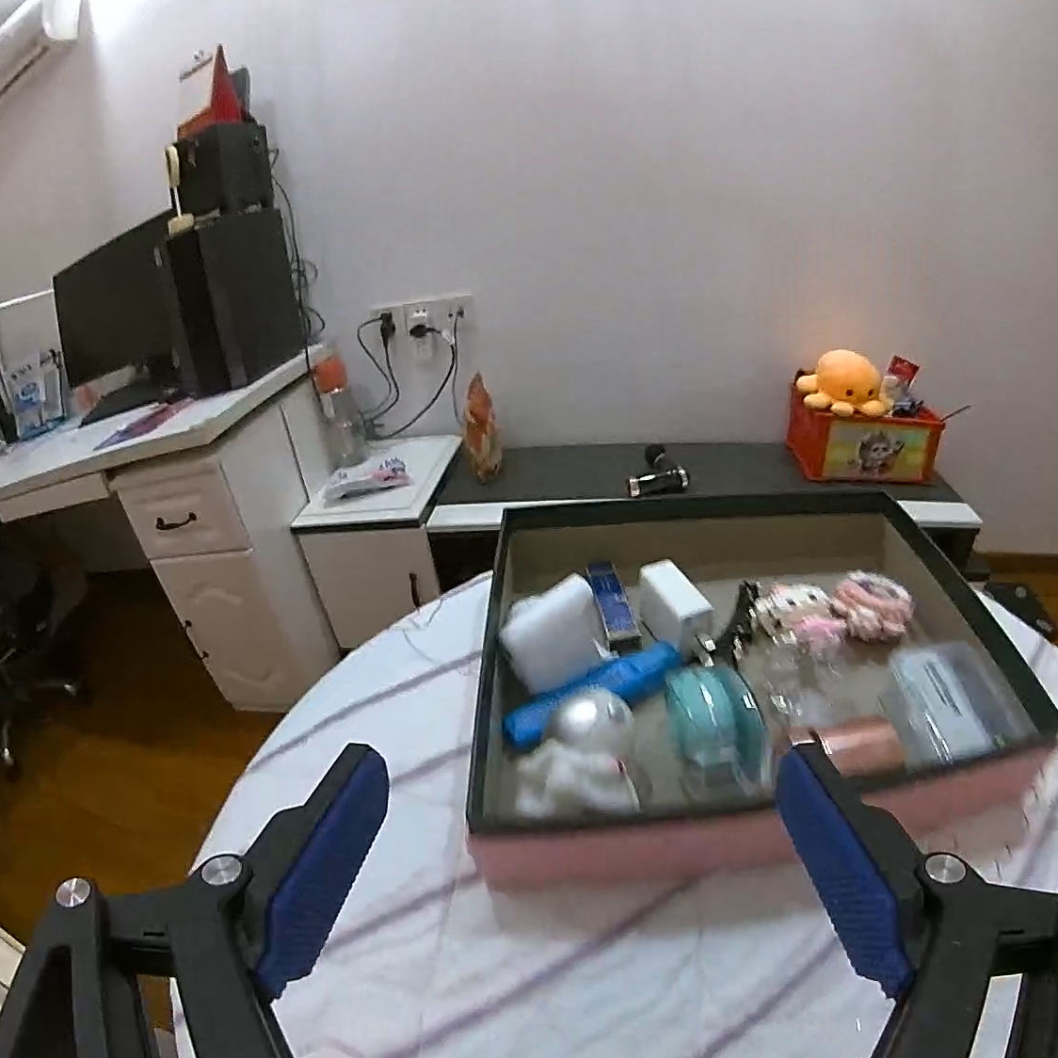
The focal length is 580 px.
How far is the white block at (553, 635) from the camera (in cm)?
30.5
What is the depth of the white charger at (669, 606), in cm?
34.4
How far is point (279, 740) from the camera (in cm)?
30.1
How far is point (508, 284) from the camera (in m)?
1.15
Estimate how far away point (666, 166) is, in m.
0.97
